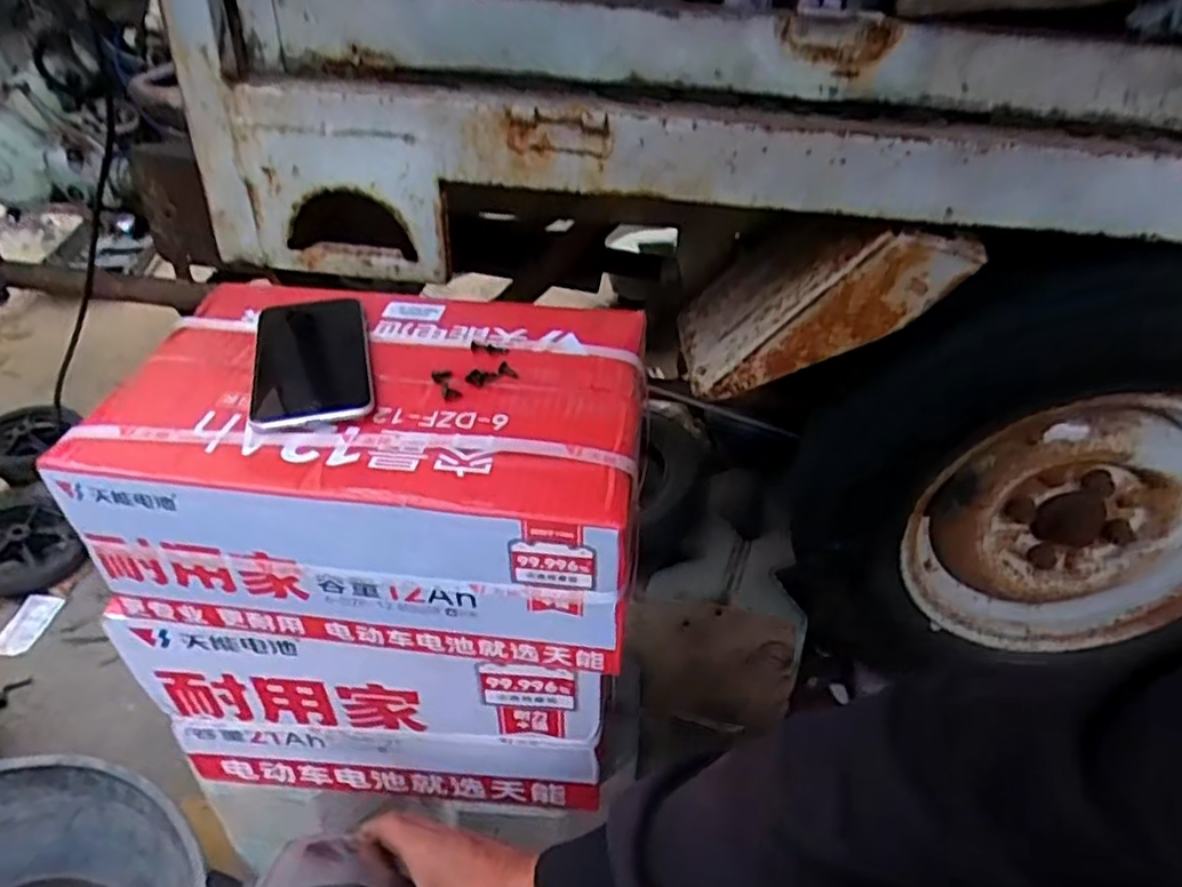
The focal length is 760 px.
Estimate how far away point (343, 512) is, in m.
0.43
